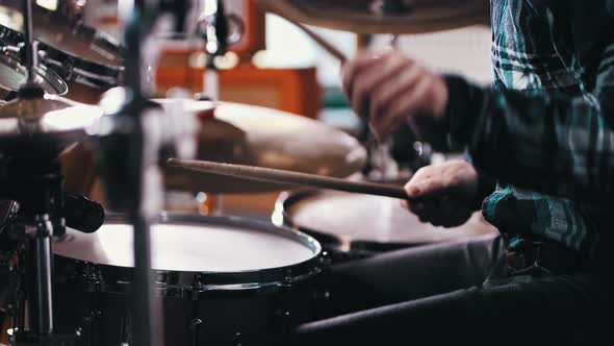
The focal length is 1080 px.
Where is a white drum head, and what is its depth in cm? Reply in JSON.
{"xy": [188, 247], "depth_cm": 130.7}
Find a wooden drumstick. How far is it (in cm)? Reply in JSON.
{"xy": [288, 177], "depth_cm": 125.6}
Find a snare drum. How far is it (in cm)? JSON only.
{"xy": [363, 223], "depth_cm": 173.4}
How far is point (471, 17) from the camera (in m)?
1.590
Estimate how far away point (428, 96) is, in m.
1.050
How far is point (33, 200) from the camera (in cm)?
99.9
